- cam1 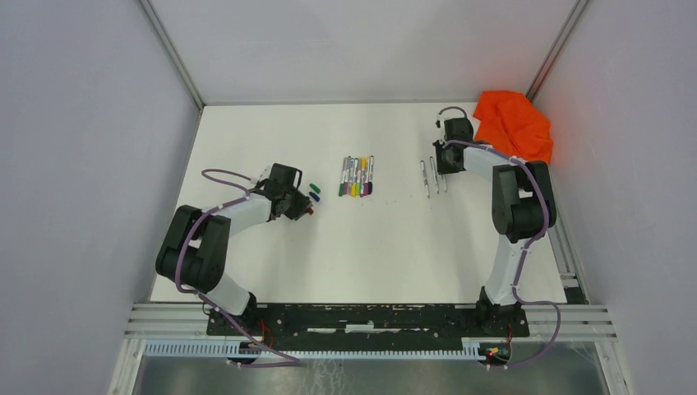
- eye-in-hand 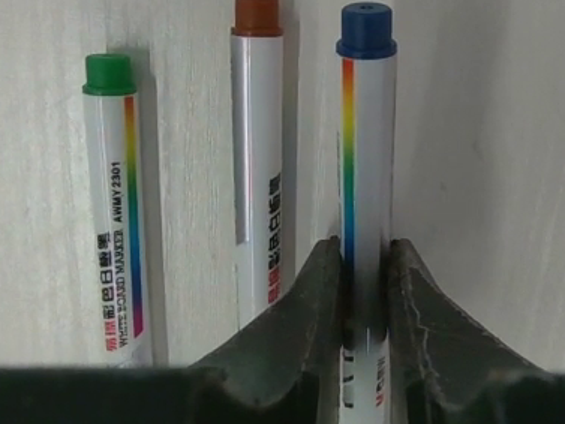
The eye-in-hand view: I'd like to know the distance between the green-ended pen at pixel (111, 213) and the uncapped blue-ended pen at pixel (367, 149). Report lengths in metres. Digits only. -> 0.06
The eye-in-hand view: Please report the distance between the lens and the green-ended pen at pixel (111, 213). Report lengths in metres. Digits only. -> 0.15
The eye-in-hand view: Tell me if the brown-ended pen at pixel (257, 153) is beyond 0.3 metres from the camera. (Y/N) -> N
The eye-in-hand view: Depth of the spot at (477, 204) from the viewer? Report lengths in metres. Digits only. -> 0.15
